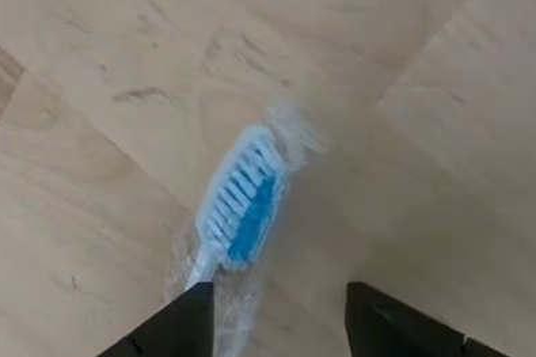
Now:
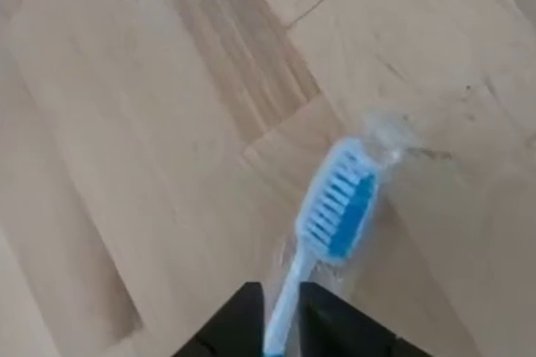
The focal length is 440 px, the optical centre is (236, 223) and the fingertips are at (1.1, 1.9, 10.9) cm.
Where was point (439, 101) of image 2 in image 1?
[122, 39]
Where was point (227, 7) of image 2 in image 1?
out of view
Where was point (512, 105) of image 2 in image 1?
[181, 20]
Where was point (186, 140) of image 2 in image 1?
out of view
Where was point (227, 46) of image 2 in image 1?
out of view
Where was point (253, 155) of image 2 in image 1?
out of view
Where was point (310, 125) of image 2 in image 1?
[30, 105]
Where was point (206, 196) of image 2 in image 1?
out of view
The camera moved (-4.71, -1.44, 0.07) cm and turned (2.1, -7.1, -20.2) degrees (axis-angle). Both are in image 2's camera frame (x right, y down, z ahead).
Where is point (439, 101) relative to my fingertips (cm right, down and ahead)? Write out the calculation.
Same point in image 1: (122, 39)
Lens distortion: small
Corrected for the turn = (122, 39) rotated by (-2.1, 7.1, 20.2) degrees = (244, 42)
Shift in x = 244 - 439 = -195 px
Pixels from centre = 244 - 236 = 8 px
Depth = (focal length · move right - pixels from centre · move ahead) / shift = (440 · (-4.71) - 8 · 0.07) / (-195) = (-2072.4 - 0.56) / (-195) = -2072.96 / (-195) = 10.6 cm
Right of the camera = (x - centre x) · depth / focal length = (439 - 236) · 10.6 / 440 = 4.9 cm
Down from the camera = (y - centre y) · depth / focal length = (101 - 223) · 10.6 / 440 = -2.9 cm
Offset = (right, down, depth) - fingertips = (4.9, -2.9, 10.6) - (1.1, 1.9, 10.9) = (3.8, -4.8, -0.3) cm
Between the fingers? no
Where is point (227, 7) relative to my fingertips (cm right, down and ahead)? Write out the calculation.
Same point in image 1: out of view, so can't triangulate
Estimated depth ≈ 12.8 cm
Right of the camera = (x - centre x) · depth / focal length = (227 - 236) · 12.8 / 440 = -0.3 cm
Down from the camera = (y - centre y) · depth / focal length = (7 - 223) · 12.8 / 440 = -6.3 cm
Offset = (right, down, depth) - fingertips = (-0.3, -6.3, 12.8) - (1.1, 1.9, 10.9) = (-1.4, -8.2, 1.9) cm
Between the fingers? no
